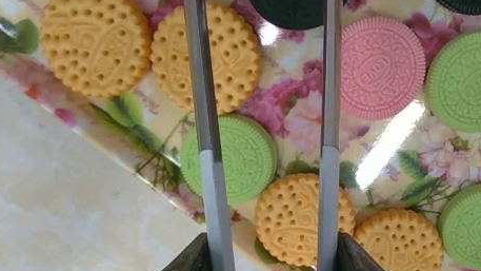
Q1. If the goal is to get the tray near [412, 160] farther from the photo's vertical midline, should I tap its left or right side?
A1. left

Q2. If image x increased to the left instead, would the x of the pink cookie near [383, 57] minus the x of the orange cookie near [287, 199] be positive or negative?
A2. negative

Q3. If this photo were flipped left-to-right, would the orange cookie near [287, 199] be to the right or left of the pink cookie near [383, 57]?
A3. right

